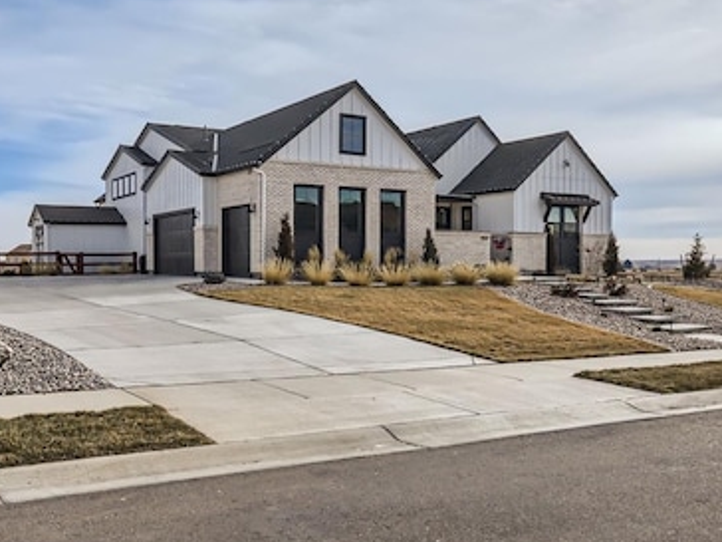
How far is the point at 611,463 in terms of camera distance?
6962 millimetres

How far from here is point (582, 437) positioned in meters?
8.03

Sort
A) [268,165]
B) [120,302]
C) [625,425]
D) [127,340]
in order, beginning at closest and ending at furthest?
1. [625,425]
2. [127,340]
3. [120,302]
4. [268,165]

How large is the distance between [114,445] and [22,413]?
1727 mm

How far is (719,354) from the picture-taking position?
14707 mm

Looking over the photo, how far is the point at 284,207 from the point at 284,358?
15053 millimetres

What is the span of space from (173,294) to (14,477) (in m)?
16.0

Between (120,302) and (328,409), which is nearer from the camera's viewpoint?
(328,409)

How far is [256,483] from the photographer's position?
6289 millimetres

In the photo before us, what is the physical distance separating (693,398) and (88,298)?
1568 centimetres

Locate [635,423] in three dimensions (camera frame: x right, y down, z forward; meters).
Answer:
(3.00, 1.66, 8.77)

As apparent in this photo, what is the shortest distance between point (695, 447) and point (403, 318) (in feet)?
33.3

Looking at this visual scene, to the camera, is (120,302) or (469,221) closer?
(120,302)

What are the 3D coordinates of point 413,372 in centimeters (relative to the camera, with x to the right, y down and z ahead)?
(78, 149, 1183)

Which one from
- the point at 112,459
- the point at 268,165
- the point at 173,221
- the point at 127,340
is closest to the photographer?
the point at 112,459

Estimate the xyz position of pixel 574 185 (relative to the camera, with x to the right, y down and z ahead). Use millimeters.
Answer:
(9209, -3700, 34130)

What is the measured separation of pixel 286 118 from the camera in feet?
98.9

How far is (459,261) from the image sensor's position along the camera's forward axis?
30748 mm

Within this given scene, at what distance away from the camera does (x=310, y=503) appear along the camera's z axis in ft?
19.0

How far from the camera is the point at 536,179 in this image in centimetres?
3296

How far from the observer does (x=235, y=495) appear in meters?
5.96

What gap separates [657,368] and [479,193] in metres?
22.6

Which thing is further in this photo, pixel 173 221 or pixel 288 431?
pixel 173 221
